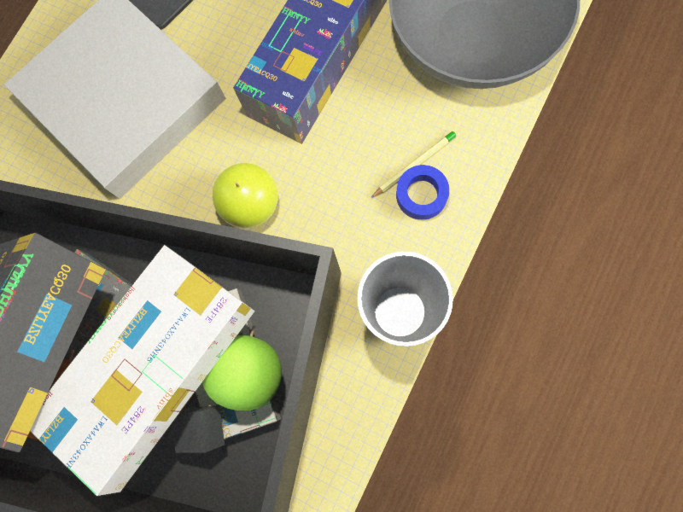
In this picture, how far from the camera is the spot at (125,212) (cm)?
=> In camera coordinates, the spot at (125,212) has a depth of 49.5 cm.
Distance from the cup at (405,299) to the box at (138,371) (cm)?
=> The distance separating the box at (138,371) and the cup at (405,299) is roughly 26.0 cm.
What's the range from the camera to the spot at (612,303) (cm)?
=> From where the picture was taken, the spot at (612,303) is about 135.0 cm away.
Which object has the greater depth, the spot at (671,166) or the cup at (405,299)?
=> Between the spot at (671,166) and the cup at (405,299), the object deeper in the scene is the spot at (671,166).
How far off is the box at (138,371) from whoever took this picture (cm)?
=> The distance from the camera to the box at (138,371) is 46.0 cm.
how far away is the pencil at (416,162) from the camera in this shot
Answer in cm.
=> In this image, the depth of the pencil at (416,162) is roughly 60.7 cm.
